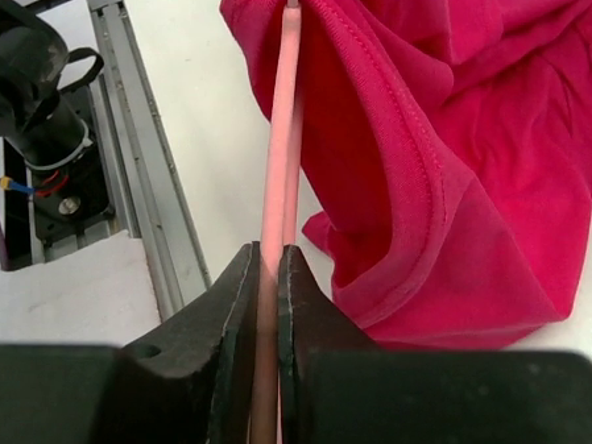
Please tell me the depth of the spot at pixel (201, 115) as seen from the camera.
About 49.9 centimeters
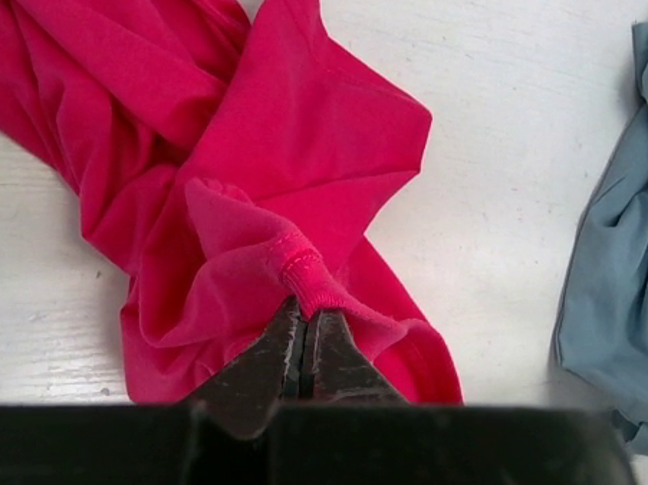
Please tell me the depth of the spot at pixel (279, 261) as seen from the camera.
About 14.7 centimeters
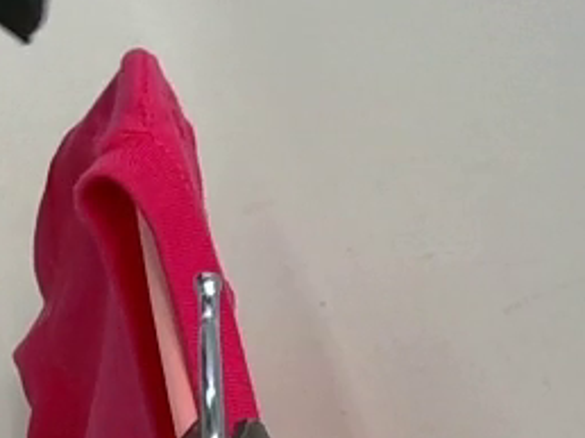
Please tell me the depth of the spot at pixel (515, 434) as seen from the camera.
About 52.6 centimeters
